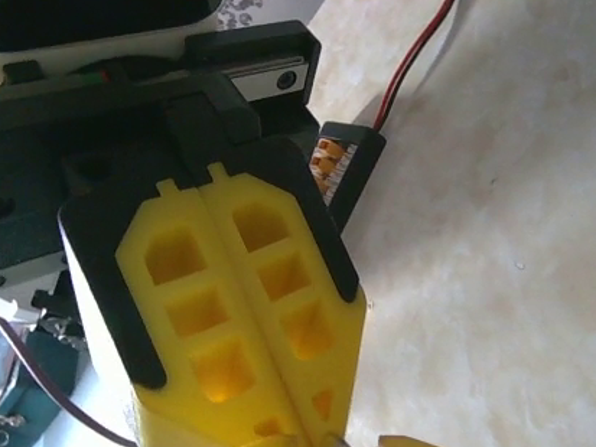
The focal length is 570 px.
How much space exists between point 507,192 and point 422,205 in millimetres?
63

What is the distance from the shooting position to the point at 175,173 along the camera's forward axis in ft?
0.385

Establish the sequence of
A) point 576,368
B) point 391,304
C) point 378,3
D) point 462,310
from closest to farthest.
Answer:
1. point 576,368
2. point 462,310
3. point 391,304
4. point 378,3

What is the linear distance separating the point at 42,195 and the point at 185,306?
42mm

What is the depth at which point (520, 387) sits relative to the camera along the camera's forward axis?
0.245 metres

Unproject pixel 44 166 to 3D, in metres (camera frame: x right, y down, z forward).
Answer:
(-0.051, -0.011, 0.118)

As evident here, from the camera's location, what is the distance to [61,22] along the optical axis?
0.367 ft

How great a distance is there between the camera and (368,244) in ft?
1.245

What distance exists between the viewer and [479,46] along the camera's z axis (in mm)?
368

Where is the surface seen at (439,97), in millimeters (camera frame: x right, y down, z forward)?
(96, -85, 382)

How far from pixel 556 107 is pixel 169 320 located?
261mm

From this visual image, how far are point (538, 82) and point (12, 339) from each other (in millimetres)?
379

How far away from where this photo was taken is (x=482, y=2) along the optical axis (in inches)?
15.13

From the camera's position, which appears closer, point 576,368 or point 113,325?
point 113,325

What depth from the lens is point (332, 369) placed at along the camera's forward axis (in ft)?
0.370

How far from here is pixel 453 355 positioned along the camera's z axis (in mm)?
283

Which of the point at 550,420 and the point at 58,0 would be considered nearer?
the point at 58,0

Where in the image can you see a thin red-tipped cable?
[436,20]
